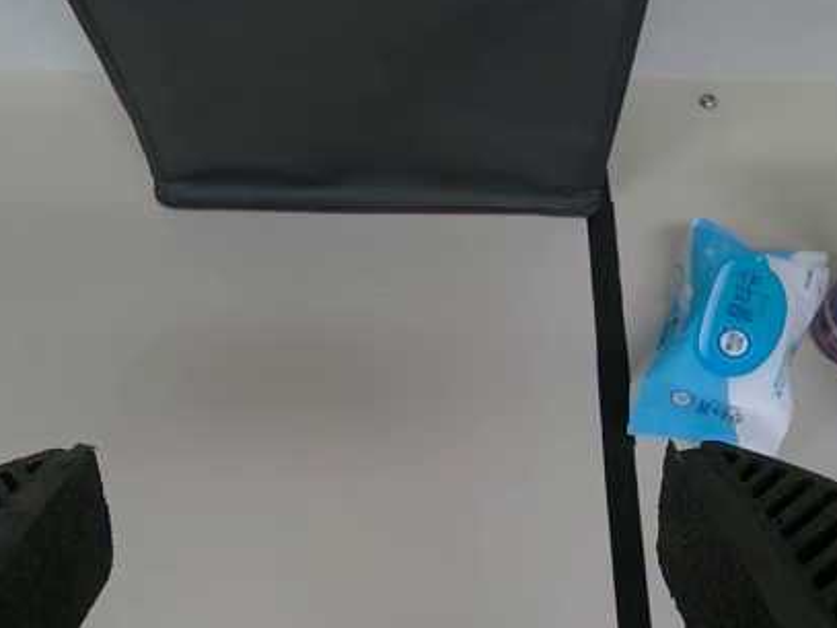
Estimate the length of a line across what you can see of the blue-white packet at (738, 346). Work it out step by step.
True size: about 7.3 cm
Edge pixels: (665, 325), (789, 361)
Size in pixels = sqrt((789 - 665)^2 + (361 - 325)^2) = 129 px
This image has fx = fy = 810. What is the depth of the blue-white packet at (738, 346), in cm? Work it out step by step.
Distance = focal length * true size / size in pixels = 810 * 7.3 / 129 = 45.8 cm
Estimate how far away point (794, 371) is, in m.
0.50
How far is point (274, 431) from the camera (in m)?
0.47
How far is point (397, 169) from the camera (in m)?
0.52
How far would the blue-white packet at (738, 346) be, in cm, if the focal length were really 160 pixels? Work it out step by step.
Distance = focal length * true size / size in pixels = 160 * 7.3 / 129 = 9.1 cm
